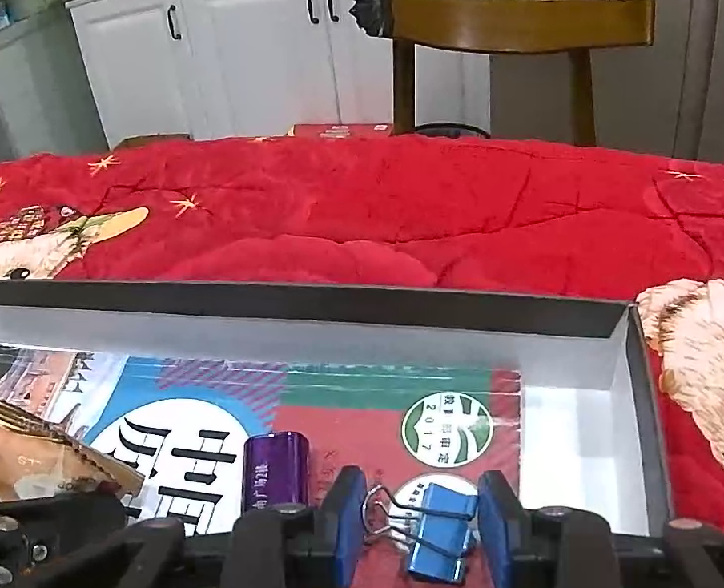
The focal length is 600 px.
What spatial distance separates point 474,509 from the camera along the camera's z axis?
161 millimetres

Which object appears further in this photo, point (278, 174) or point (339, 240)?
point (278, 174)

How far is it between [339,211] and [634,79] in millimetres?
991

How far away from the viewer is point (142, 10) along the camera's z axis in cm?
159.6

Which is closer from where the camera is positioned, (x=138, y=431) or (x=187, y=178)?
(x=138, y=431)

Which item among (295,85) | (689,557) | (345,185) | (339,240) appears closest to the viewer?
(689,557)

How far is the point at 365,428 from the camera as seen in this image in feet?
0.637

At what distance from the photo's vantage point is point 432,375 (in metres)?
0.206

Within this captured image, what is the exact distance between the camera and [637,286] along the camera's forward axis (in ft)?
0.803

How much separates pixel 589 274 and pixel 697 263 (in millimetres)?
56

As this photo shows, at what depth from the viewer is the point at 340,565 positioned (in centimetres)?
8.9

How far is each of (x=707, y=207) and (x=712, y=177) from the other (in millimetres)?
46

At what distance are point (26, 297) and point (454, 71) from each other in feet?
4.616

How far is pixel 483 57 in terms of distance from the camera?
1.407 meters

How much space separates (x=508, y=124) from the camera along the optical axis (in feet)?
3.927

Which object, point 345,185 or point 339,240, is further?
point 345,185

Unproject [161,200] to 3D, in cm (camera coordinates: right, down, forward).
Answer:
(-13.0, -6.1, 36.8)

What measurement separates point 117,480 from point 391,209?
0.655 ft

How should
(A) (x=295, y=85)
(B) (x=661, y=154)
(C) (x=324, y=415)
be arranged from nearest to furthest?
1. (C) (x=324, y=415)
2. (B) (x=661, y=154)
3. (A) (x=295, y=85)

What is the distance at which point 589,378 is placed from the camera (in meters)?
0.191

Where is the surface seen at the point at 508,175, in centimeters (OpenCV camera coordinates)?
(8.3, -6.8, 33.0)

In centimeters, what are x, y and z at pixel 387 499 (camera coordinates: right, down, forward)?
(0.7, 6.2, 17.3)

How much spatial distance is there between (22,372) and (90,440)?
6.5cm
